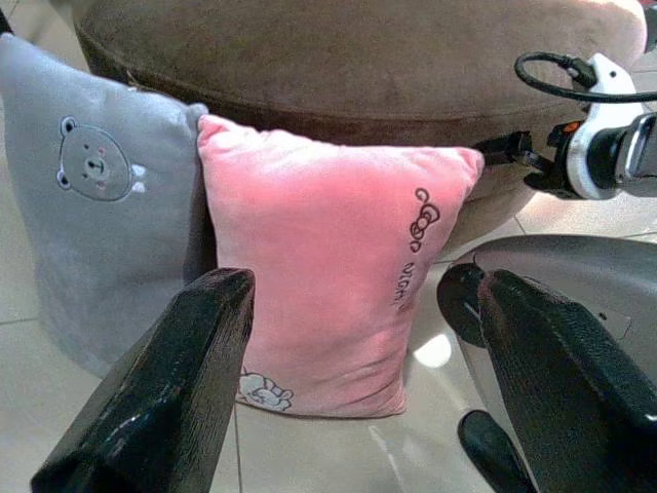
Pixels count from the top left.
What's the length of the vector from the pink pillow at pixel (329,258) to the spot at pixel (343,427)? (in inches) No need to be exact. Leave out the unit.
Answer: 13
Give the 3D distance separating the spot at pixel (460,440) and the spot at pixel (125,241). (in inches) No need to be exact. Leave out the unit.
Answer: 21
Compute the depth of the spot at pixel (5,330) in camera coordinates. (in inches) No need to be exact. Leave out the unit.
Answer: 24
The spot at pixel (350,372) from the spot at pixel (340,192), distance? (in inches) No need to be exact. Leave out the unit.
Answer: 9
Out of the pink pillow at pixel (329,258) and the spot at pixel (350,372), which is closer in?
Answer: pink pillow at pixel (329,258)
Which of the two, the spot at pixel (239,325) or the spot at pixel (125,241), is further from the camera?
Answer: spot at pixel (125,241)
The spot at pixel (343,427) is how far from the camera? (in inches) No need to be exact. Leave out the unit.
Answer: 23
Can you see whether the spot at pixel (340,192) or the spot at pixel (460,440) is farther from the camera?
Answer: spot at pixel (460,440)
